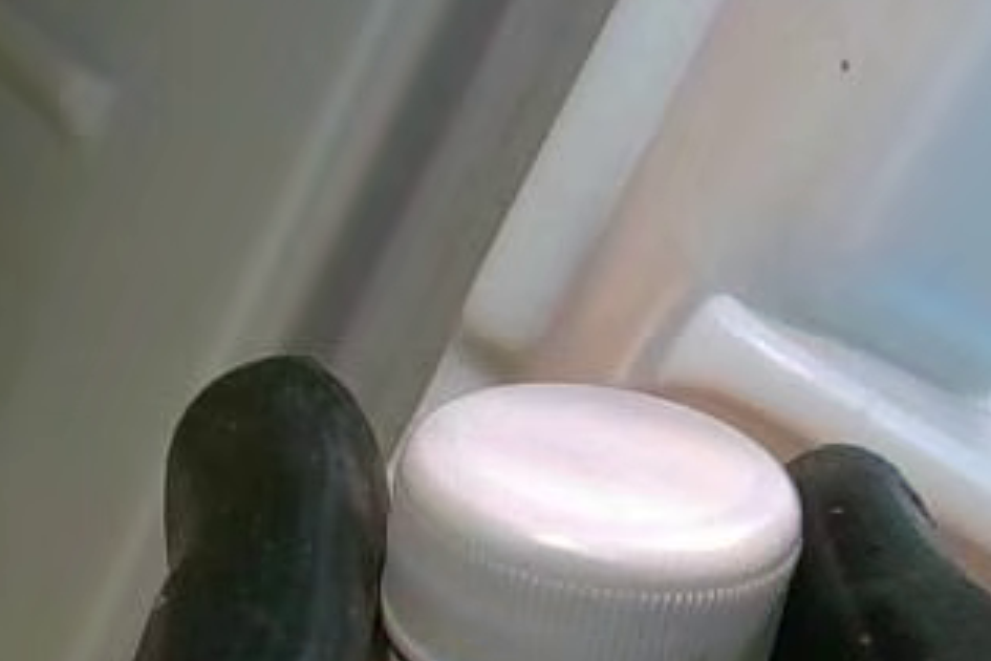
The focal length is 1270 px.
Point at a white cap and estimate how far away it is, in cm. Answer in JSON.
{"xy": [593, 549], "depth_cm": 7.6}
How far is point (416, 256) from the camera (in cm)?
23.7
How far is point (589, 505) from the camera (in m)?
0.08
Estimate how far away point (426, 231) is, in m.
0.23
